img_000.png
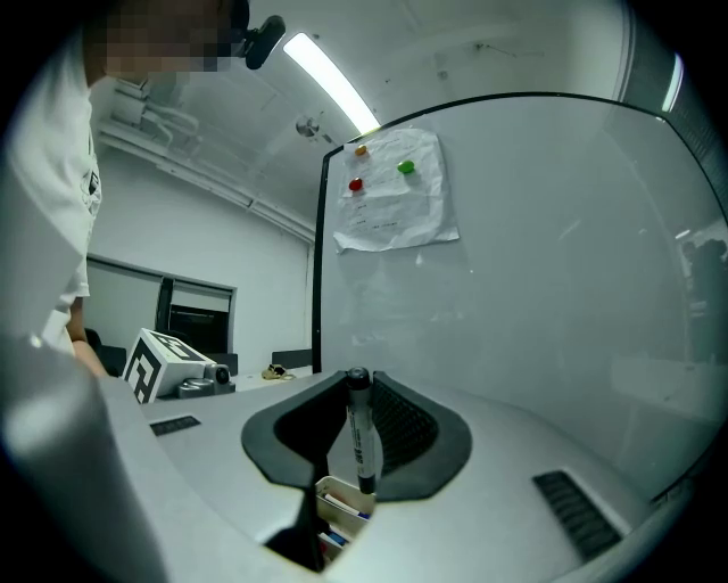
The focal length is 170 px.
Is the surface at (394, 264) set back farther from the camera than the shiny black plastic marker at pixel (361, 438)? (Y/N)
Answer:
Y
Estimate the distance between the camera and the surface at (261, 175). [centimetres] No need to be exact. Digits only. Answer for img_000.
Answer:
214
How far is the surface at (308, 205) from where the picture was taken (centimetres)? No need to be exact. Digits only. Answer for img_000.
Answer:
292
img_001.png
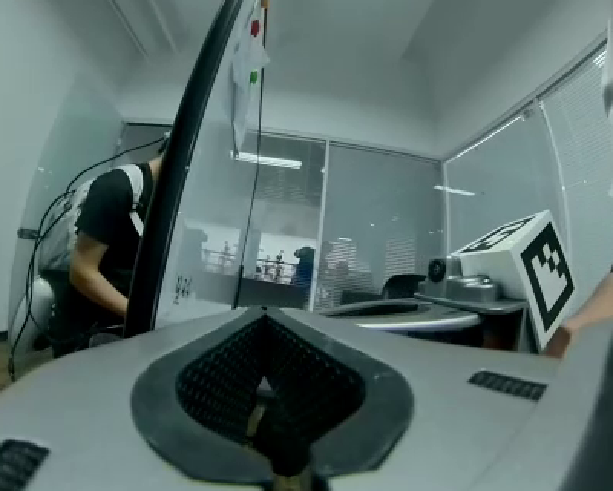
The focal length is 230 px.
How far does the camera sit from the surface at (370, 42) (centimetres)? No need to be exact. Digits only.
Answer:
202
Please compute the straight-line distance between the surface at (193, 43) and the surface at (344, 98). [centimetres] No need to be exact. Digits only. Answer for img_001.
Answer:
195
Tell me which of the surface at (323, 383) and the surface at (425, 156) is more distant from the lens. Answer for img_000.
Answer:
surface at (425, 156)
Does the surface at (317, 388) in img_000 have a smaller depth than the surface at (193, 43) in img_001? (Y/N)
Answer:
Y
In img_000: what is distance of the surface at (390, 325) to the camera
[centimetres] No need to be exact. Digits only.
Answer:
23
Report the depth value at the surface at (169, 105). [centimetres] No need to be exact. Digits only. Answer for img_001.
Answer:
184
